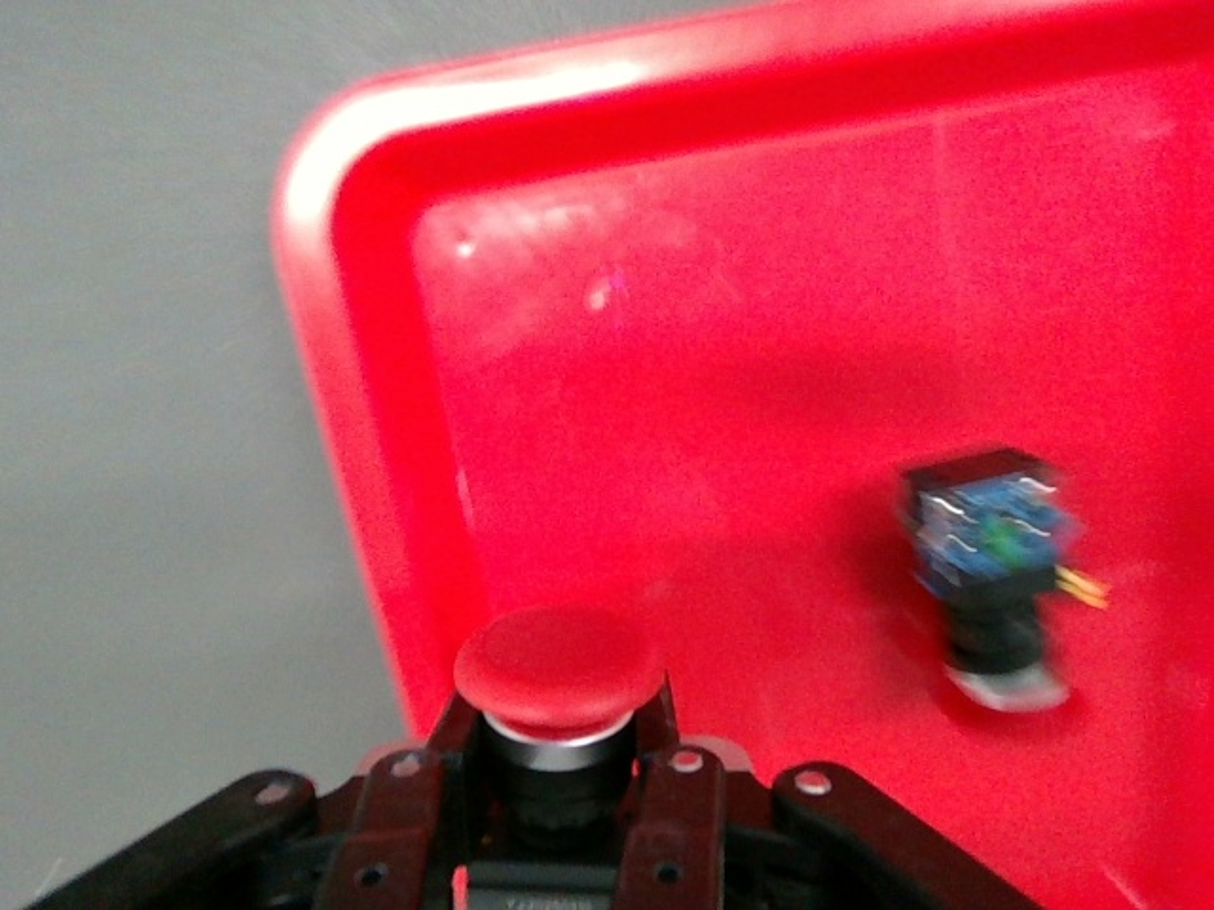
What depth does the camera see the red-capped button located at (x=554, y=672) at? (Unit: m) 0.130 m
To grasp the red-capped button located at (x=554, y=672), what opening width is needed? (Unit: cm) 3.7 cm
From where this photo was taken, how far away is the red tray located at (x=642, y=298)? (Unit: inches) 8.1 in
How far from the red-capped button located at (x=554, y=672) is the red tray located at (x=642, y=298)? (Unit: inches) 4.5 in
